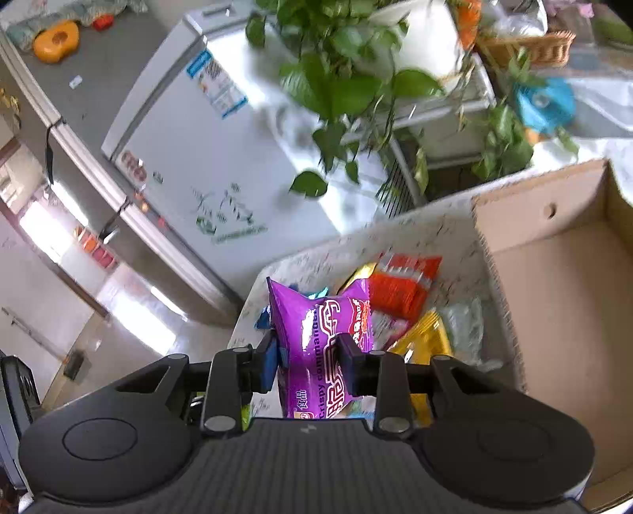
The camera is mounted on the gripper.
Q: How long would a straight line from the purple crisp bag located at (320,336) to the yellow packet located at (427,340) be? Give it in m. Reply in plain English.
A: About 0.141 m, straight-line.
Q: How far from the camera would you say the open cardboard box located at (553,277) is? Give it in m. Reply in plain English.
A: Depth: 0.224 m.
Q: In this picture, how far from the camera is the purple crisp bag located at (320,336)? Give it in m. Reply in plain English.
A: About 0.127 m.
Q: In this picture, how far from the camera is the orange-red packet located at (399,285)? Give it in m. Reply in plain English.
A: Somewhere near 0.322 m.
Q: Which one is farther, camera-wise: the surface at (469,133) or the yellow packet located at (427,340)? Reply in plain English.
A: The surface at (469,133), I'd say.
